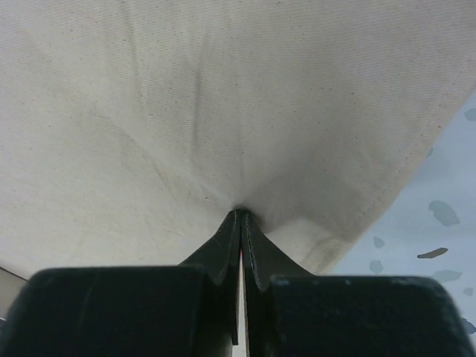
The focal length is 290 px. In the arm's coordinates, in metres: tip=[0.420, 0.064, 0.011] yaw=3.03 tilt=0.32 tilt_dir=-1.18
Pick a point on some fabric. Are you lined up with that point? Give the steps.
Fabric: pixel (154, 117)
Spot straight below the gripper: (241, 217)
Offset right in the image ≈ -0.035 m
Offset up in the image ≈ 0.053 m
Image right, in the arm's axes = (cos(yaw), sin(yaw)) = (cos(3.03), sin(3.03)) = (-0.994, 0.111)
Image up, in the arm's axes = (-sin(yaw), cos(yaw)) = (-0.111, -0.994)
Move = offset right * image right + offset up * image up = -0.035 * (-0.994, 0.111) + 0.053 * (-0.111, -0.994) = (0.029, -0.057) m
Goal = tip + move = (0.420, 0.064) + (0.029, -0.057) = (0.449, 0.007) m
Distance to move = sqrt(0.029^2 + (-0.057)^2) = 0.064 m
Lined up (within 0.02 m)? 0.064 >= 0.02, so no
